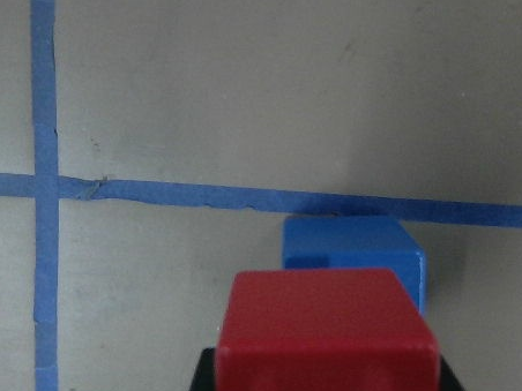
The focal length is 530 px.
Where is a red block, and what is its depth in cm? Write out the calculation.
Location: (328, 358)
Edges: (215, 363), (439, 363)
Span in the image = 439 - 215 = 224 px
True span ~ 5.0 cm
Distance from the camera = focal length * true span / span in the image = 530 * 5.0 / 224 = 11.8 cm
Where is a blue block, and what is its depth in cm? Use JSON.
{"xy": [318, 242], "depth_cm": 19.5}
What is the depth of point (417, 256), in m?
0.184
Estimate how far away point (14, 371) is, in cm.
24.4
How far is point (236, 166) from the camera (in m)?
0.228
